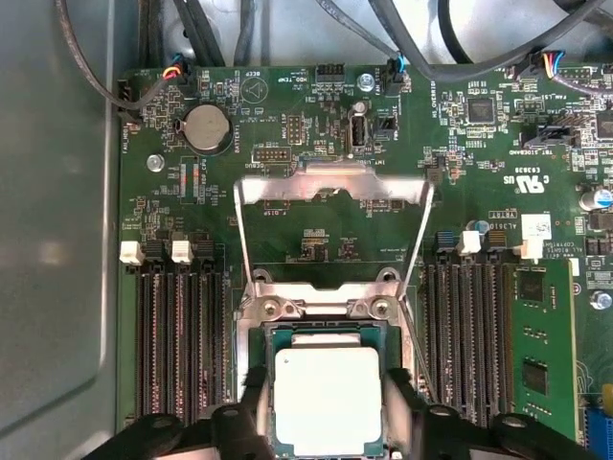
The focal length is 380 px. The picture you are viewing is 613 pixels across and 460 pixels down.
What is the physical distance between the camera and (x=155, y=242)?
0.15m

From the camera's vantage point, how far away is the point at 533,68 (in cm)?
16.2

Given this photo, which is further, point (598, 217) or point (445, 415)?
point (598, 217)

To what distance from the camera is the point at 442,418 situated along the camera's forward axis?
102 millimetres

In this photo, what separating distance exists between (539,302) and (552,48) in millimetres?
129

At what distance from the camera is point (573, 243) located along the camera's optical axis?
0.17 meters

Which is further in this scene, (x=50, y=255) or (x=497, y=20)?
(x=497, y=20)

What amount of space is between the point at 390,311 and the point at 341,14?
0.11 meters

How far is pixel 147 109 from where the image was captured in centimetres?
17.1

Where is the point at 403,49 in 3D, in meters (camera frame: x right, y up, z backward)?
(0.038, 0.070, -0.142)

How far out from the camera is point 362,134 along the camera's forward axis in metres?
0.16

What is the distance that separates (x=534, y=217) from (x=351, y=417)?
0.12m

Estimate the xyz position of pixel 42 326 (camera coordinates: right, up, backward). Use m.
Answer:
(-0.085, -0.030, -0.122)

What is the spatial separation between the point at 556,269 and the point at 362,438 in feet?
0.32

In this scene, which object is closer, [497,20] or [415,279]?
[415,279]

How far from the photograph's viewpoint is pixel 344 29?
0.19 m

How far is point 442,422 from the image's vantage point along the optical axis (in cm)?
10.0
